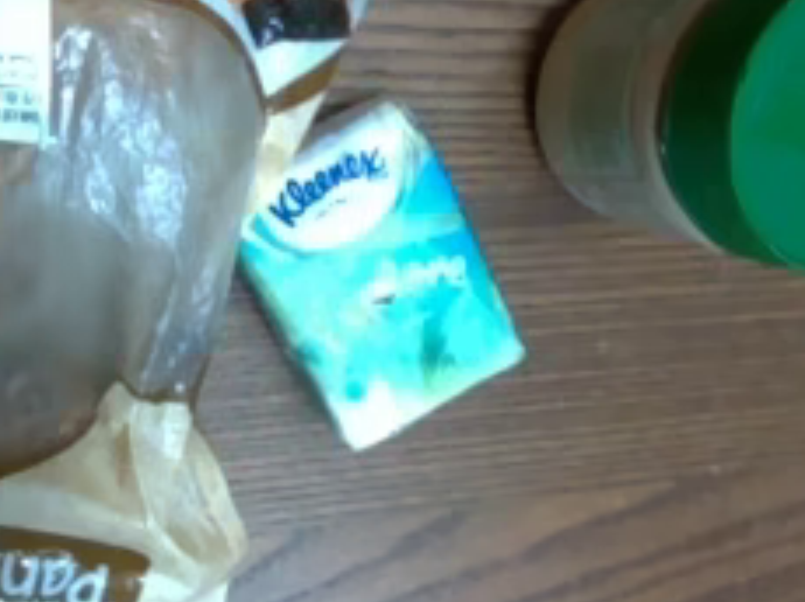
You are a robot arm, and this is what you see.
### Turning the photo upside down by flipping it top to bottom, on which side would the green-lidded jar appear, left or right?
Right.

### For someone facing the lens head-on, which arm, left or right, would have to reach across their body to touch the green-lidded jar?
Right.

